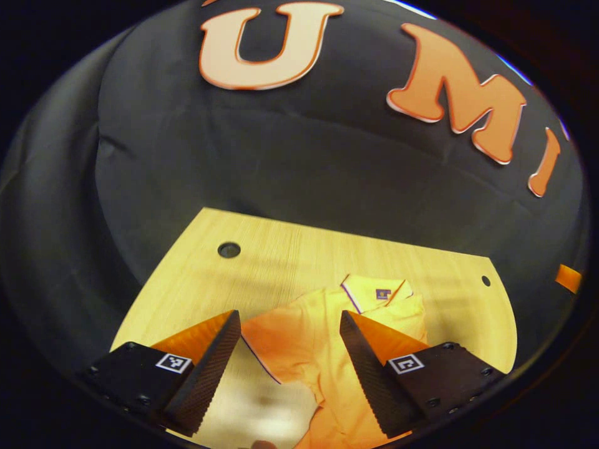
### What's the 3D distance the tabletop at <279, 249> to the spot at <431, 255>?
48 cm

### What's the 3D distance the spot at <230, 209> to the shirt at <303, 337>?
45 cm

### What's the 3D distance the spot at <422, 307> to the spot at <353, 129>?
47 cm

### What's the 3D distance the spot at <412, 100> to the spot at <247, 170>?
43 cm

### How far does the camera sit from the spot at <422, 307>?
36 cm

